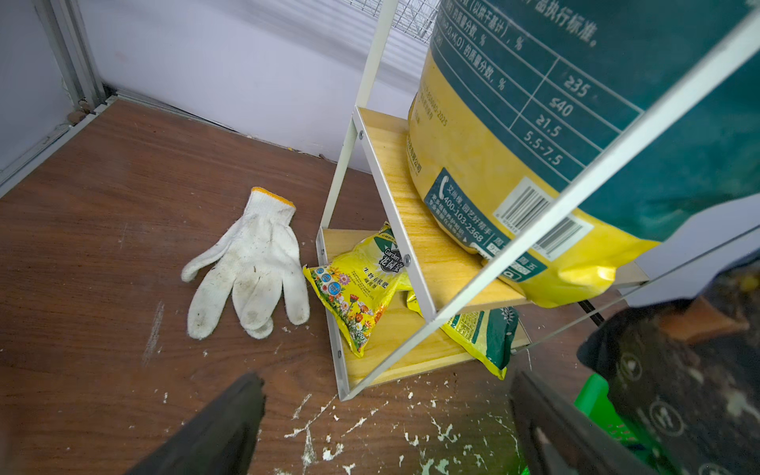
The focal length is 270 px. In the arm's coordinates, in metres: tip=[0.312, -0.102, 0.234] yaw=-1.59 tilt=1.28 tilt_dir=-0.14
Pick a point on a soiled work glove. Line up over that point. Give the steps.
Soiled work glove: at (251, 263)
Going straight down, the gripper lands at: (286, 466)
Offset right in the picture ≈ -0.090 m
Offset up in the picture ≈ 0.173 m
Picture right, in the arm's axes = (cos(yaw), sin(yaw)) = (cos(-1.59), sin(-1.59)) = (-0.019, -1.000)
Picture up, in the arm's axes = (-sin(yaw), cos(yaw)) = (1.000, -0.019)
Move = offset right × picture right + offset up × picture up = -0.090 × (-0.019, -1.000) + 0.173 × (1.000, -0.019) = (0.175, 0.087) m
Goal = tip + move = (0.312, -0.102) + (0.175, 0.087) = (0.487, -0.015) m
Length of the move = √(0.175² + 0.087²) = 0.195 m
Lined up to begin with (within 0.02 m)? 0.195 ≥ 0.02, so no
